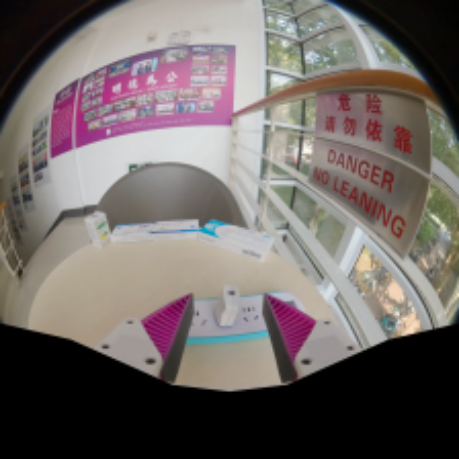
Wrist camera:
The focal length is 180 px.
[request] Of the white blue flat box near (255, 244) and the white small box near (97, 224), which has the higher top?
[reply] The white small box.
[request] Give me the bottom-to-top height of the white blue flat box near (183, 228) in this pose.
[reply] 0.8 inches.
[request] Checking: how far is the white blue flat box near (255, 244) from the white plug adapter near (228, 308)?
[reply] 7.8 inches.
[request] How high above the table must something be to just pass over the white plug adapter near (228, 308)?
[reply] 3.0 inches.
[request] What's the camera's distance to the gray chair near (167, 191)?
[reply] 38.5 inches.
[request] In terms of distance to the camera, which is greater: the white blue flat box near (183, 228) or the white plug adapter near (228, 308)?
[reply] The white blue flat box.
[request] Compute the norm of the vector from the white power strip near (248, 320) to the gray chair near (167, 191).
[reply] 36.5 inches.
